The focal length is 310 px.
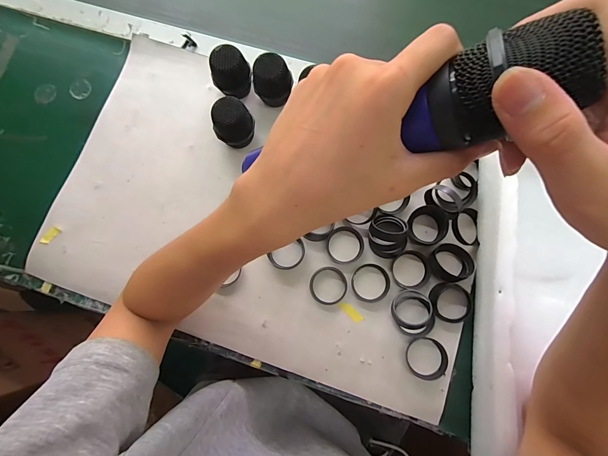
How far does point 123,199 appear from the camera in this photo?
0.392 m

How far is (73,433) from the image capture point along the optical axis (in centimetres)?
20.7

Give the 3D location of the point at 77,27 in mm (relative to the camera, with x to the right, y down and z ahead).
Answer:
(-321, -284, 438)

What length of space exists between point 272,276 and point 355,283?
0.098 metres

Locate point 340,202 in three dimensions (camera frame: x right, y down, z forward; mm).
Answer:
(19, -13, 162)

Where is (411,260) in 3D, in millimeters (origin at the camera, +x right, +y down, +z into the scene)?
(129, 39, 369)

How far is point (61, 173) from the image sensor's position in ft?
1.299

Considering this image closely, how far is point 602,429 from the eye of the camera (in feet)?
0.756

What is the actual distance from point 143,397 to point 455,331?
31.9cm

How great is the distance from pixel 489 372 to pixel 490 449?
71 millimetres

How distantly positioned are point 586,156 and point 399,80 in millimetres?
78

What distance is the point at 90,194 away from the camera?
395 mm

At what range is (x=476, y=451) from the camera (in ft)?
1.050

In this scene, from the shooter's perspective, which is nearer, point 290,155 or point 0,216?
point 290,155

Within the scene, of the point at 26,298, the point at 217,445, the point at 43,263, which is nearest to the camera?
the point at 217,445

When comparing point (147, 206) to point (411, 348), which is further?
point (147, 206)

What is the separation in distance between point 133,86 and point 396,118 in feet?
1.350

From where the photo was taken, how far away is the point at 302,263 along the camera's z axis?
1.214ft

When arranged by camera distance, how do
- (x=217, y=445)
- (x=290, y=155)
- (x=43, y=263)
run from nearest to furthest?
(x=290, y=155) → (x=217, y=445) → (x=43, y=263)

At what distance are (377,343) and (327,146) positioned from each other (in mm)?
276

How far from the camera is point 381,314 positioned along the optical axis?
14.05 inches

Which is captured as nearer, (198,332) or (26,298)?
(198,332)

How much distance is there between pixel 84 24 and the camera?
1.436 ft
